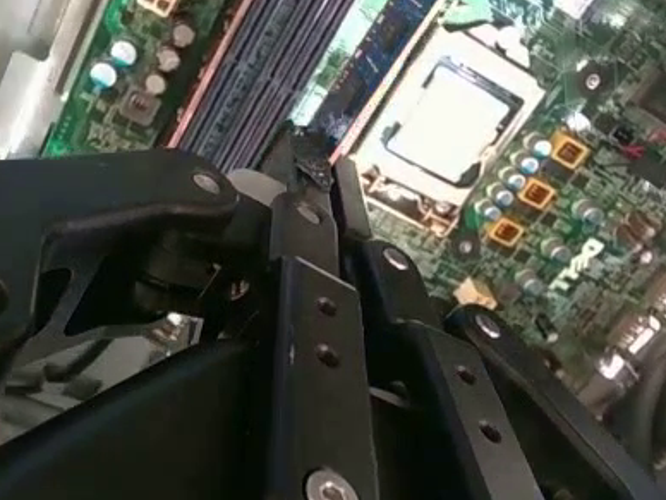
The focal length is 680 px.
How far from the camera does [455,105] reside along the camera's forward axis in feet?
0.765

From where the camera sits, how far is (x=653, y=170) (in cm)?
26.1

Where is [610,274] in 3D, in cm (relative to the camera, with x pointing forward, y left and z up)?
(28.5, -11.3, -0.9)

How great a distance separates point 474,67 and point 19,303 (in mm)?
190

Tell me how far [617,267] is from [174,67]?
0.192 m

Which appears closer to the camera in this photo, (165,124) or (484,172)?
(165,124)

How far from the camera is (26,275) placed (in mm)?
72

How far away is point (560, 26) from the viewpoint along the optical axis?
0.751ft

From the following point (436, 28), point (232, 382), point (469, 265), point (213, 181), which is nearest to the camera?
point (232, 382)

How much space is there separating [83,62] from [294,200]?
0.418 ft

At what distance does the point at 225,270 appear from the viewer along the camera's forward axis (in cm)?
11.2

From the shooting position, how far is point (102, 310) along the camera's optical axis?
0.330 ft

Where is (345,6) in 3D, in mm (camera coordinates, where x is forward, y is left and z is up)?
(211, -4, 77)

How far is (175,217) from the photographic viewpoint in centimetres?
10.0

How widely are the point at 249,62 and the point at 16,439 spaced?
16.8 cm

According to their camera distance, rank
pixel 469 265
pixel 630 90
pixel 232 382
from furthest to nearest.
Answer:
pixel 469 265, pixel 630 90, pixel 232 382

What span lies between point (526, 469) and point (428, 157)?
16.8cm

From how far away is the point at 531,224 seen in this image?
266 mm

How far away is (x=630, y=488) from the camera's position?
0.307 feet

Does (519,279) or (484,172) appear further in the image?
(519,279)

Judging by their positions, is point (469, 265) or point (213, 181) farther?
point (469, 265)

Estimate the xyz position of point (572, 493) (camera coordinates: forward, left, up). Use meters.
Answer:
(0.097, -0.033, -0.033)

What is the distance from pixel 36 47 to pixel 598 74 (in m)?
0.195
